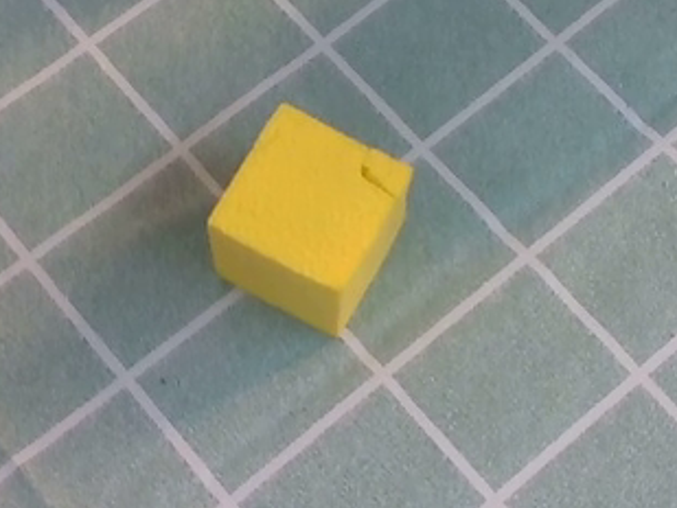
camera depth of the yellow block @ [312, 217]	0.311 metres
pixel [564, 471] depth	0.327 metres
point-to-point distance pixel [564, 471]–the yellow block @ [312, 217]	0.088 metres
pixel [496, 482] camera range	0.325 metres
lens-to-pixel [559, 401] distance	0.333 metres
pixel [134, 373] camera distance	0.334 metres
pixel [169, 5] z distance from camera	0.376 metres
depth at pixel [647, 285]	0.346 metres
